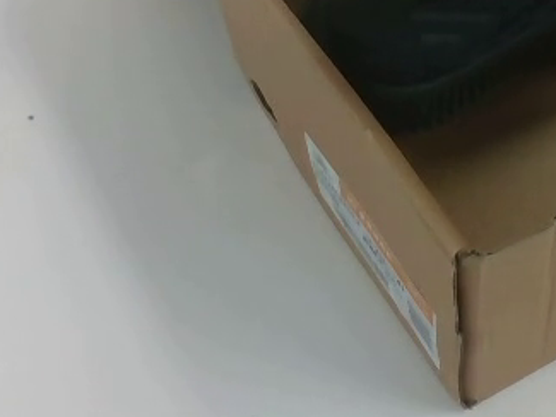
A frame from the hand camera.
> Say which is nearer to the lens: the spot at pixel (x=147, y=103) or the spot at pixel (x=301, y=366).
spot at pixel (x=301, y=366)
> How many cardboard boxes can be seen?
There is one cardboard box in view.
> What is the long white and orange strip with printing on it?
A printed label
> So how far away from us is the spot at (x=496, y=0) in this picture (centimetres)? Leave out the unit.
45.6
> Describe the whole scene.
An open brown cardboard box sits on a plain white surface, with a printed label along one side. Something dark with a ridged part is inside the box. The left part of the view is mostly bare surface.
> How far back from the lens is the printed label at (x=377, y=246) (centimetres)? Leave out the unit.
42.5
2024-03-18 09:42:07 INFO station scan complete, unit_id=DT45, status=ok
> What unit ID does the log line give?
DT45
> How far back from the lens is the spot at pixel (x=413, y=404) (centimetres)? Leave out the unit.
43.4
